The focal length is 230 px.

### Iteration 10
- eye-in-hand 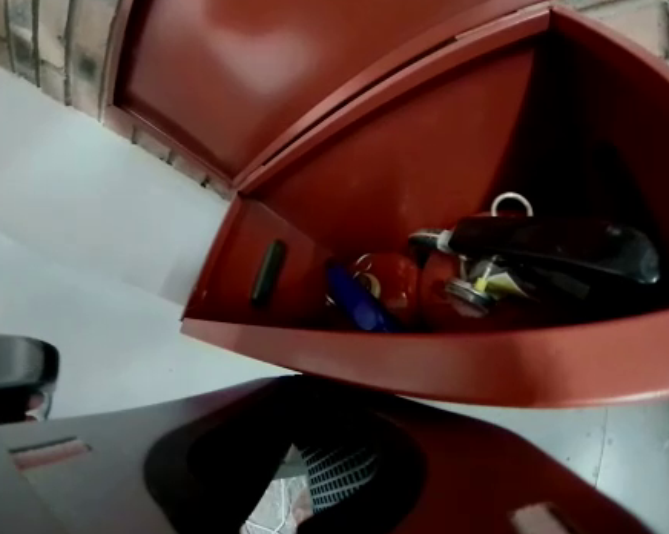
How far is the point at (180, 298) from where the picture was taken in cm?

roughly 26.4 cm

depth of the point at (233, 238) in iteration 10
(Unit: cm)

roughly 25.2 cm

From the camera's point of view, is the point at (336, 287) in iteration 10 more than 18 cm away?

yep


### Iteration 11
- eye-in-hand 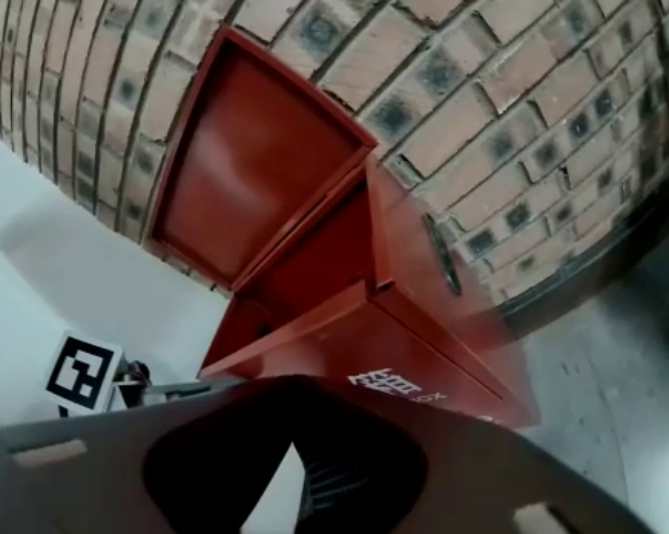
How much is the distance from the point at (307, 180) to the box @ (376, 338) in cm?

roughly 20.7 cm

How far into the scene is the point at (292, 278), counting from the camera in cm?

roughly 37.3 cm

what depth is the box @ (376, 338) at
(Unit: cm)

roughly 13.2 cm

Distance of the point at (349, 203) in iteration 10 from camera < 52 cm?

yep

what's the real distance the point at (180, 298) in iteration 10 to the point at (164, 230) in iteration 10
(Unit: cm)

roughly 9.6 cm

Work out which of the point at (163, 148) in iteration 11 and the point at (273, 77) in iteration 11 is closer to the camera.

the point at (273, 77) in iteration 11

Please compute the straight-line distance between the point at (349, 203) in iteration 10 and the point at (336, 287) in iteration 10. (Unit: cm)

roughly 10.3 cm

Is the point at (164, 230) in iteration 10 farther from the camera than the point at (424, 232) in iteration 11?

yep

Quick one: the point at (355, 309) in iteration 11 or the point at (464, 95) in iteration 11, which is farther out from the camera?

the point at (464, 95) in iteration 11

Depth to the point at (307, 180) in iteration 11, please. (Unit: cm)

roughly 26.7 cm

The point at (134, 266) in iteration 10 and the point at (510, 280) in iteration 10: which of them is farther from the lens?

the point at (134, 266) in iteration 10

